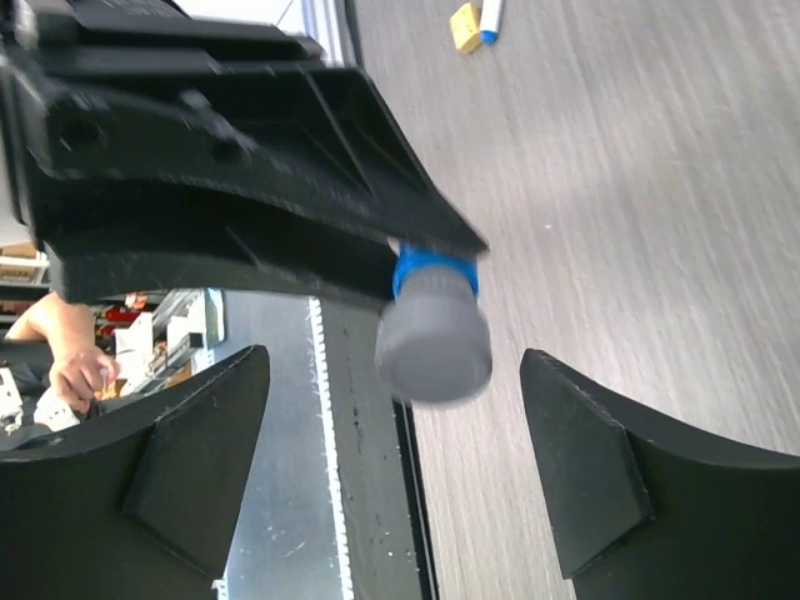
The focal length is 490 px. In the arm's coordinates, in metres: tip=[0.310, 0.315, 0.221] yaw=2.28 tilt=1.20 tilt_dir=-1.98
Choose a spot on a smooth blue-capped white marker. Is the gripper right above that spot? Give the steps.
Smooth blue-capped white marker: pixel (490, 21)
Going straight down, the gripper lands at: (658, 359)
Error right in the picture ≈ -0.108 m
Error up in the picture ≈ 0.268 m
Picture right, in the arm's axes = (cos(yaw), sin(yaw)) = (cos(2.28), sin(2.28)) = (-0.651, 0.759)
Picture up, in the arm's axes = (-sin(yaw), cos(yaw)) = (-0.759, -0.651)
Move = error right · picture right + error up · picture up = -0.108 · (-0.651, 0.759) + 0.268 · (-0.759, -0.651) = (-0.133, -0.256) m
New position = tip + move = (0.310, 0.315) + (-0.133, -0.256) = (0.177, 0.059) m
Distance to move = √((-0.133)² + (-0.256)²) = 0.288 m
Lined up (within 0.02 m)? 0.288 ≥ 0.02, so no
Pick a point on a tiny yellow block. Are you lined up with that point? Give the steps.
Tiny yellow block: pixel (465, 24)
Going straight down, the gripper lands at: (658, 359)
Error right in the picture ≈ -0.131 m
Error up in the picture ≈ 0.276 m
Picture right, in the arm's axes = (cos(yaw), sin(yaw)) = (cos(2.28), sin(2.28)) = (-0.651, 0.759)
Picture up, in the arm's axes = (-sin(yaw), cos(yaw)) = (-0.759, -0.651)
Move = error right · picture right + error up · picture up = -0.131 · (-0.651, 0.759) + 0.276 · (-0.759, -0.651) = (-0.124, -0.279) m
New position = tip + move = (0.310, 0.315) + (-0.124, -0.279) = (0.186, 0.036) m
Distance to move = √((-0.124)² + (-0.279)²) = 0.305 m
Lined up (within 0.02 m)? 0.305 ≥ 0.02, so no
